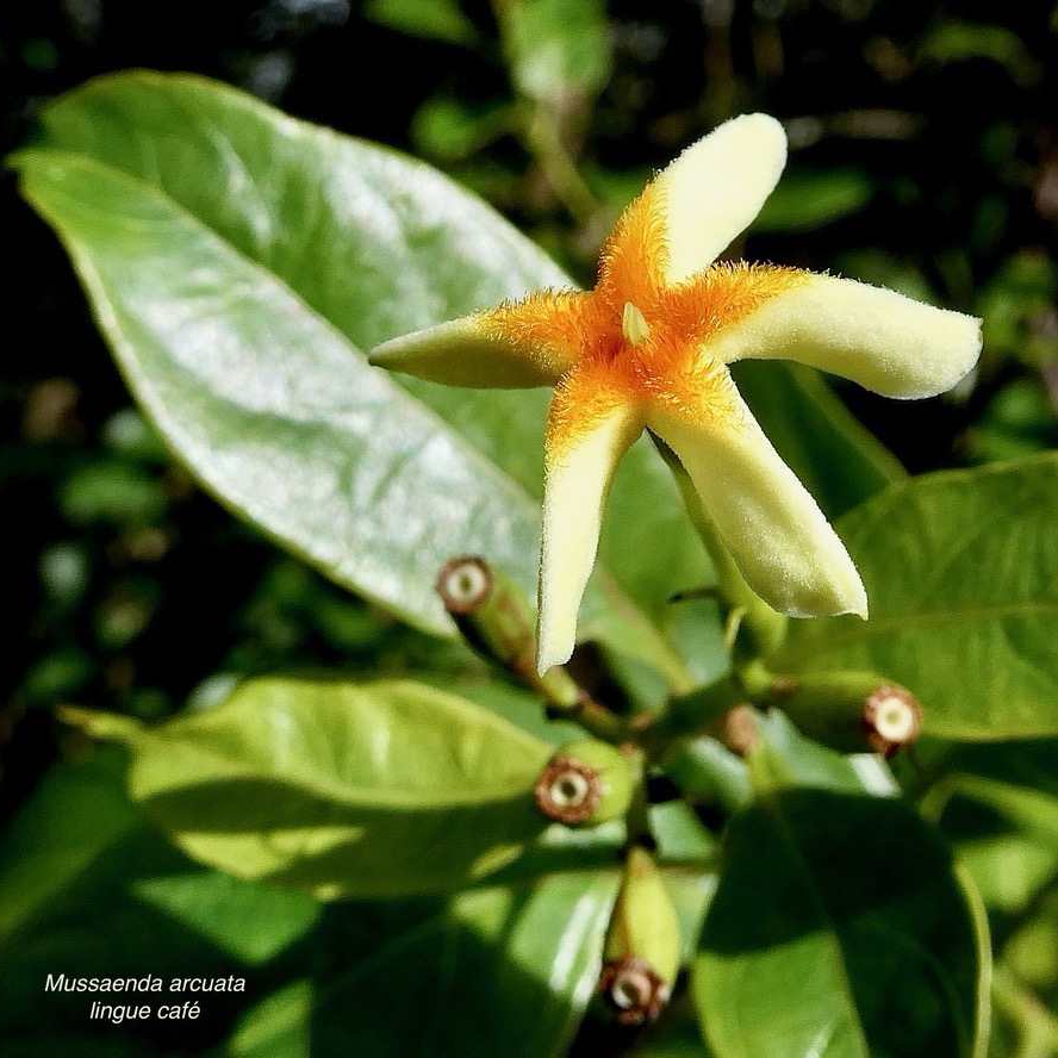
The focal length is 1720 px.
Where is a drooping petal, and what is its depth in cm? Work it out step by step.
Pixel: (578, 503)
Endpoints: (543, 671), (596, 381)
Size in pixels = √((596 - 543)² + (671 - 381)²) = 295 px
Real size ≈ 2.1 cm
Depth = focal length × real size / size in pixels = 1720 × 2.1 / 295 = 12.2 cm
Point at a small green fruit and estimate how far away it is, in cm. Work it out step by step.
Pixel: (640, 944)
Endpoints: (635, 1024), (646, 850)
Size in pixels = √((646 - 635)² + (1024 - 850)²) = 174 px
Real size ≈ 1.4 cm
Depth = focal length × real size / size in pixels = 1720 × 1.4 / 174 = 13.8 cm
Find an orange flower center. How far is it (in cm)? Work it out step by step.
Pixel: (643, 331)
Endpoints: (554, 396), (798, 271)
Size in pixels = √((798 - 554)² + (396 - 271)²) = 274 px
Real size ≈ 2.1 cm
Depth = focal length × real size / size in pixels = 1720 × 2.1 / 274 = 13.2 cm
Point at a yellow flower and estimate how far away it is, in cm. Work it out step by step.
Pixel: (688, 375)
Endpoints: (380, 366), (966, 316)
Size in pixels = √((966 - 380)² + (366 - 316)²) = 588 px
Real size ≈ 4.3 cm
Depth = focal length × real size / size in pixels = 1720 × 4.3 / 588 = 12.6 cm
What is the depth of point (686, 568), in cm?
17.8
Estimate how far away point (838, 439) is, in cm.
18.0
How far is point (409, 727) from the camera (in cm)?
15.3
